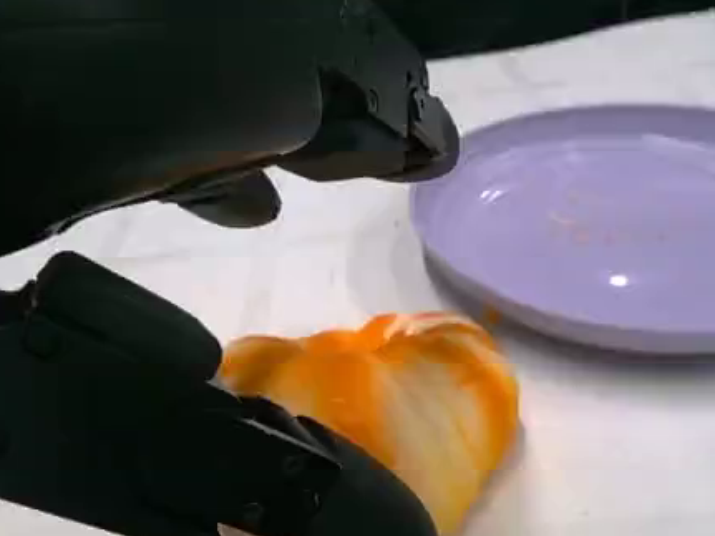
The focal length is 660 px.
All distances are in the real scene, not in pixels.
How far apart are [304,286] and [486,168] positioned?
4.90 inches

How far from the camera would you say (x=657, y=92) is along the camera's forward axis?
45.4 centimetres

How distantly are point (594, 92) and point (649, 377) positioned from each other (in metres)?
0.29

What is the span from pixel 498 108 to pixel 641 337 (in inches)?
10.86

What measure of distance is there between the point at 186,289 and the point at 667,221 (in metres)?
0.23

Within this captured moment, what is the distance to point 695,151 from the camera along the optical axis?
0.35 metres

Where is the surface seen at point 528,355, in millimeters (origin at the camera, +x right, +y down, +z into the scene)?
(66, 34, 254)

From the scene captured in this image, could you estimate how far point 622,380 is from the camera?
23.8cm

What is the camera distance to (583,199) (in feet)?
1.10

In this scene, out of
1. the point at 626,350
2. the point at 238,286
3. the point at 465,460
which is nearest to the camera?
the point at 465,460

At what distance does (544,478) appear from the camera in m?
0.21

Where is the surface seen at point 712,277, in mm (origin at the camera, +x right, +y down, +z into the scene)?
(149, 5, 279)

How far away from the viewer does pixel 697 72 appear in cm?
47.4

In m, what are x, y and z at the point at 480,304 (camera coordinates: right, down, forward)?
(0.053, 0.016, 0.284)

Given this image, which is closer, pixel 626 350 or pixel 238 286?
pixel 626 350

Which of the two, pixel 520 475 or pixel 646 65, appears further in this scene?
pixel 646 65

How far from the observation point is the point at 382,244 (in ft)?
1.09

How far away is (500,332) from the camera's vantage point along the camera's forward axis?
0.27 meters

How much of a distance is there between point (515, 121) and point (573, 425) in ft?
0.66

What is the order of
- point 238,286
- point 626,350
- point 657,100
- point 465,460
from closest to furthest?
point 465,460 < point 626,350 < point 238,286 < point 657,100

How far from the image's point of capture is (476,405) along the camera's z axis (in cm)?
19.1

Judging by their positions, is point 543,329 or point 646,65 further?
point 646,65

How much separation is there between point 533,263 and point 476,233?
0.111ft
